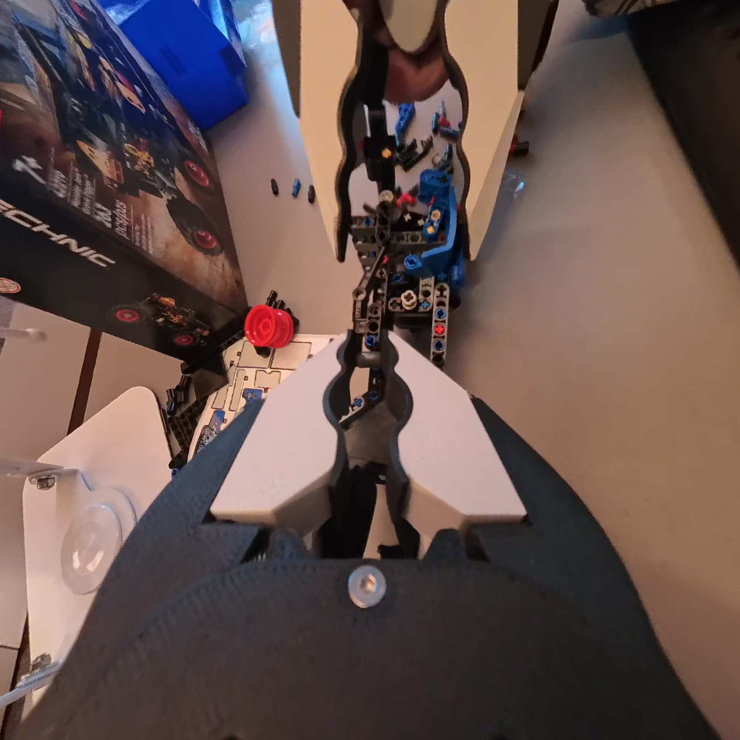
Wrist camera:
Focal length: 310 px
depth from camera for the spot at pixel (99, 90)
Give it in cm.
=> Somewhere near 20.3 cm.
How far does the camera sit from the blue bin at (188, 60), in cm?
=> Somewhere near 30.1 cm.
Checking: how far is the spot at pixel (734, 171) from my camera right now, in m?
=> Close to 0.165 m.
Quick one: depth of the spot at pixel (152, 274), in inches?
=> It's 7.5 in away.
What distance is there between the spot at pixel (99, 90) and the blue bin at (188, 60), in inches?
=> ~6.1 in
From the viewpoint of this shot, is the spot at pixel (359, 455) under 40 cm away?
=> yes
